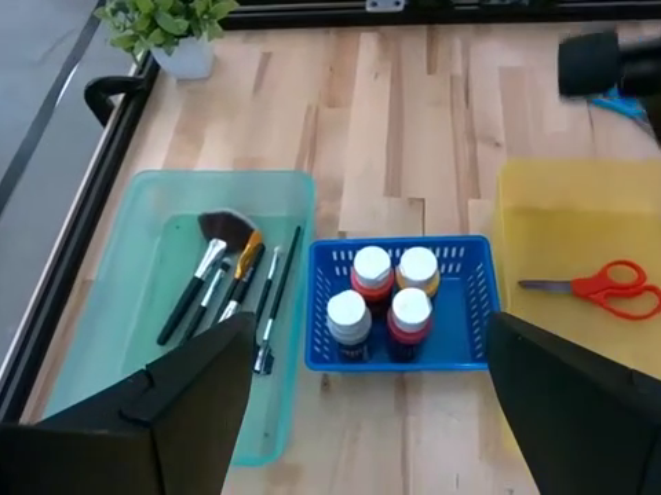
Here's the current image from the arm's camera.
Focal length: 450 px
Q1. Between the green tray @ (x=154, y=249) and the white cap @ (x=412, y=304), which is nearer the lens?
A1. the white cap

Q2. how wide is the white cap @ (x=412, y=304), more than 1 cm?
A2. yes

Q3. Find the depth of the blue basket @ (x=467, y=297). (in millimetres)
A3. 411 mm

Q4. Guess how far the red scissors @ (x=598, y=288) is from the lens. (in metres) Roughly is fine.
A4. 0.40 m

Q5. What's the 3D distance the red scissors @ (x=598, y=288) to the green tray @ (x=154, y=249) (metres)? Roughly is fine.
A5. 0.44 m

